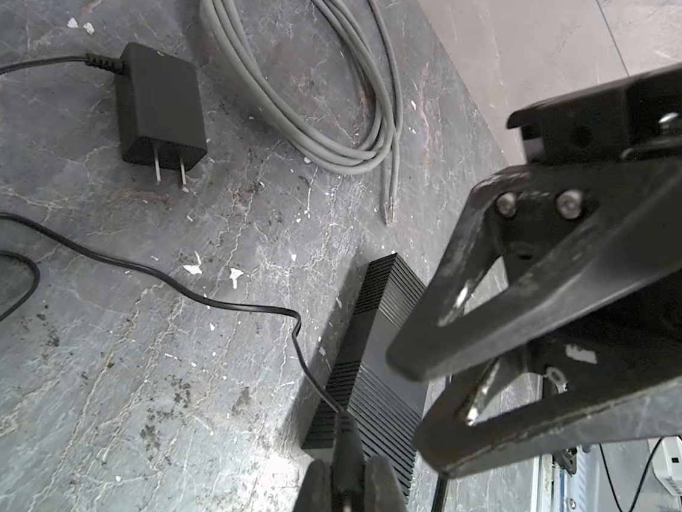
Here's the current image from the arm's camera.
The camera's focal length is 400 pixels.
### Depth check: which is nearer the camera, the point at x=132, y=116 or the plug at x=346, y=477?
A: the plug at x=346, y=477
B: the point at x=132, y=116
A

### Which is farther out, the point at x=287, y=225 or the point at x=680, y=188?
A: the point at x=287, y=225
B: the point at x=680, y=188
A

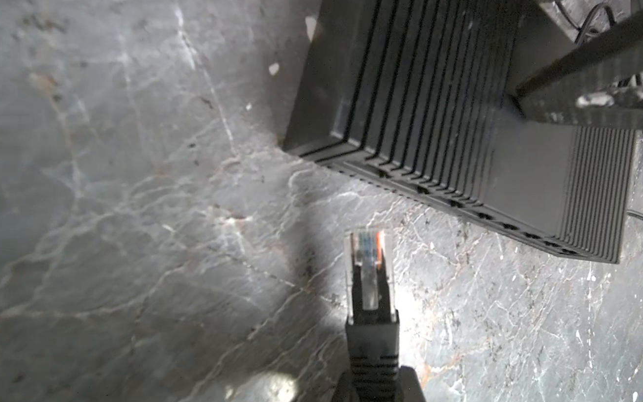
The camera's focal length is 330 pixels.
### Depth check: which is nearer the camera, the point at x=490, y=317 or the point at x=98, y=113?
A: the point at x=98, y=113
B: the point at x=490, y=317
A

